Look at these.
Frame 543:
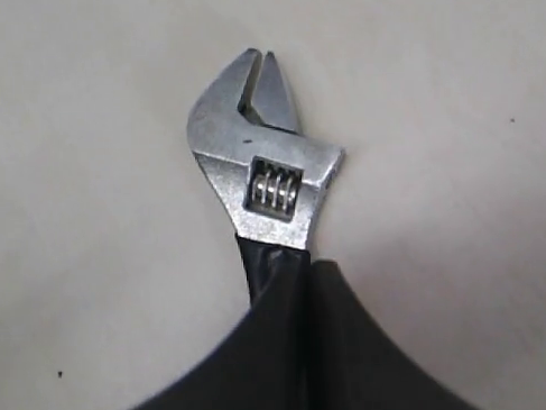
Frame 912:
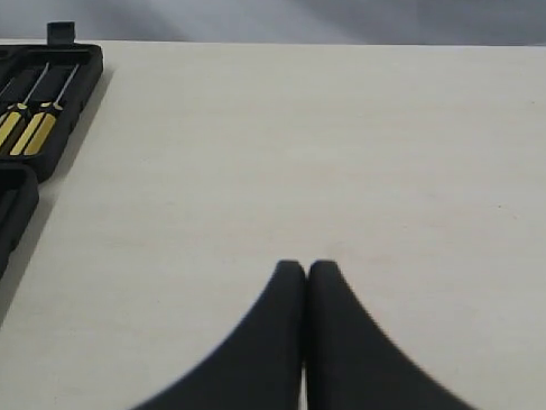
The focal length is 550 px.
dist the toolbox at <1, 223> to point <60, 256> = 4.1 cm
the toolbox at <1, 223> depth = 35.5 cm
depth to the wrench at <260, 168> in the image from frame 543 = 15.9 cm
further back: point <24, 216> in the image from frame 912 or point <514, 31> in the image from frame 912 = point <514, 31> in the image from frame 912
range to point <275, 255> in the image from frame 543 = 15.7 cm
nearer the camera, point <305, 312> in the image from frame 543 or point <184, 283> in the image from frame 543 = point <305, 312> in the image from frame 543
